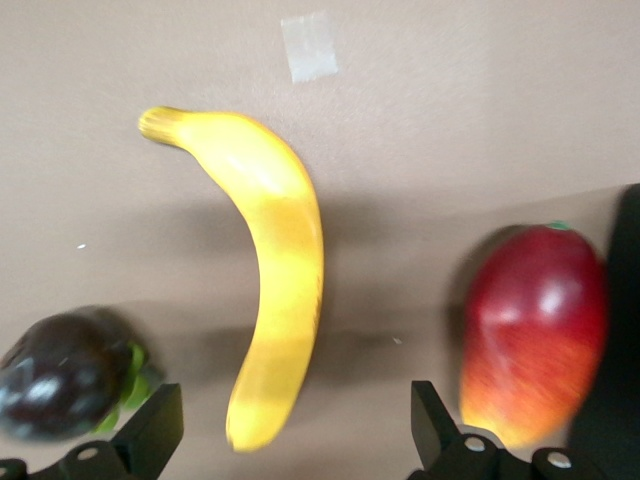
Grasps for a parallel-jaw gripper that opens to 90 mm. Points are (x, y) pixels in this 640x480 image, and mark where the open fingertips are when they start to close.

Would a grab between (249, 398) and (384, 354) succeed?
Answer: No

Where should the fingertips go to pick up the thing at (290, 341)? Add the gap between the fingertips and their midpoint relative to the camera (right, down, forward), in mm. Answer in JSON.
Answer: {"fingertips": [[241, 276], [347, 250]], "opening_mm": 59, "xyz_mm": [-16, 10, 208]}

